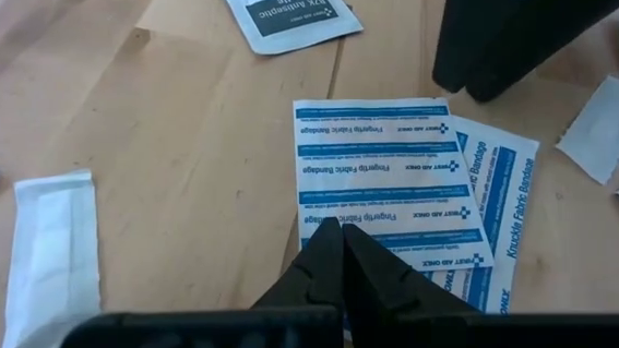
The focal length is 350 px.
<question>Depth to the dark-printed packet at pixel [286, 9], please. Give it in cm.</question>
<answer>15.7</answer>
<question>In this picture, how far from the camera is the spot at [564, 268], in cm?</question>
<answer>11.3</answer>
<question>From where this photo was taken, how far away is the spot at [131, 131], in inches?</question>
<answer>4.8</answer>
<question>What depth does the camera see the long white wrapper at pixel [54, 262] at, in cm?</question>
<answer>10.0</answer>
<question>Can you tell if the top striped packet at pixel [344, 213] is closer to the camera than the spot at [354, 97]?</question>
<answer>yes</answer>
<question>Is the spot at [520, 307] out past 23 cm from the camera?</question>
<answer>no</answer>
